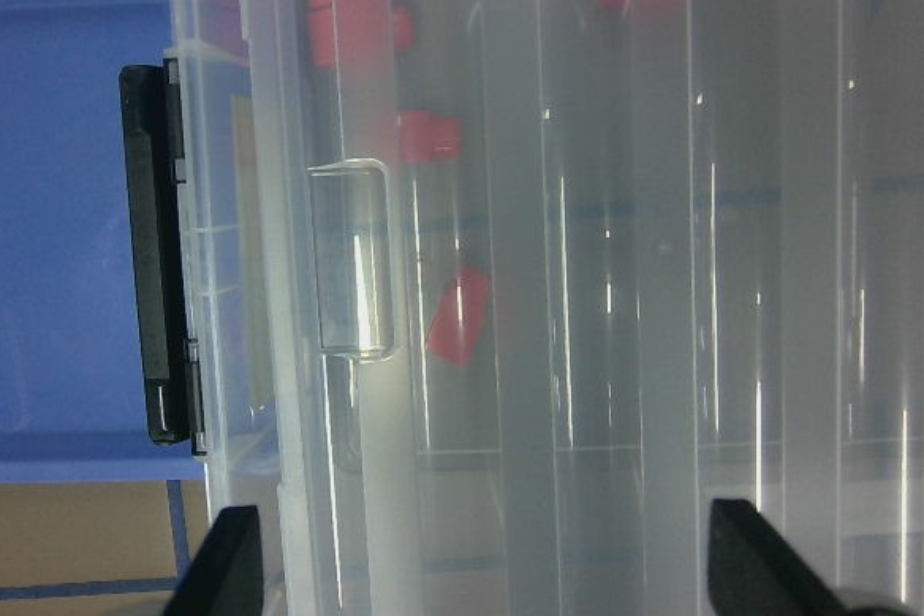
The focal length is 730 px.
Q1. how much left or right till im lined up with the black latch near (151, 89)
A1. About 133 millimeters left, I think.

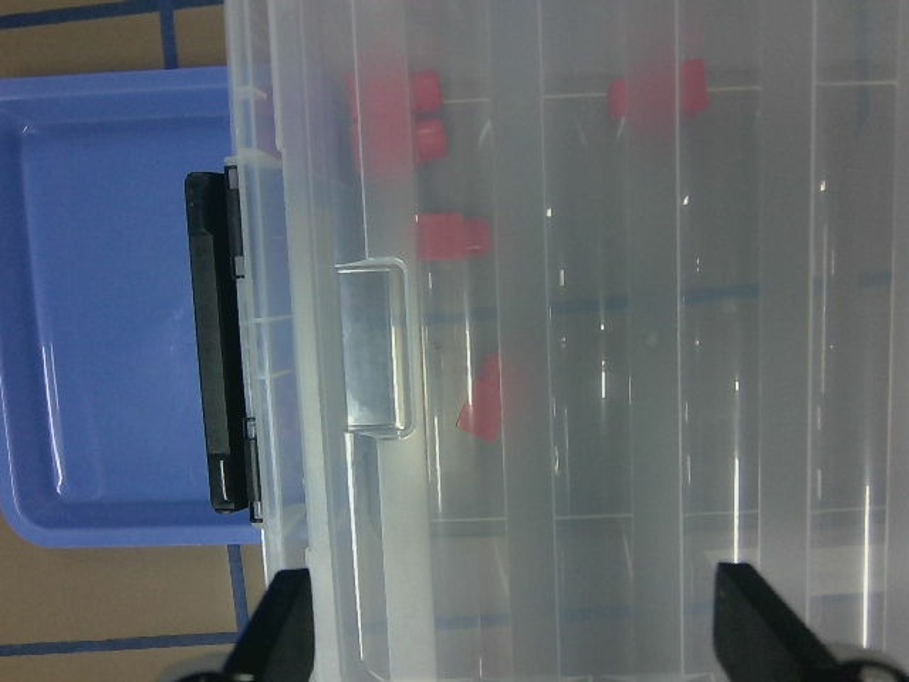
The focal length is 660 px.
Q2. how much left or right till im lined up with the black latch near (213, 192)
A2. About 133 millimeters left, I think.

